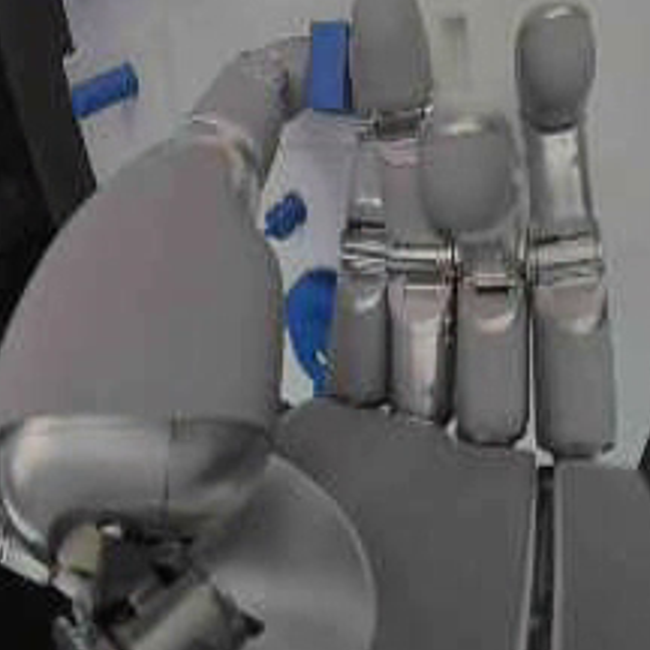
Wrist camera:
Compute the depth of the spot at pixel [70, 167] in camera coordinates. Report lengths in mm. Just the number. 377
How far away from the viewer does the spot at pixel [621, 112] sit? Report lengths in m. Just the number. 0.087
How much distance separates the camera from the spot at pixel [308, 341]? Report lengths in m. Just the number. 0.205
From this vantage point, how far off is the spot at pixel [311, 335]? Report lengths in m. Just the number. 0.202
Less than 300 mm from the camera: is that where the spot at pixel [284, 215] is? Yep
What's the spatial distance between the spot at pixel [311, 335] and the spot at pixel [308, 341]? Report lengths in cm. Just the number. 0.5
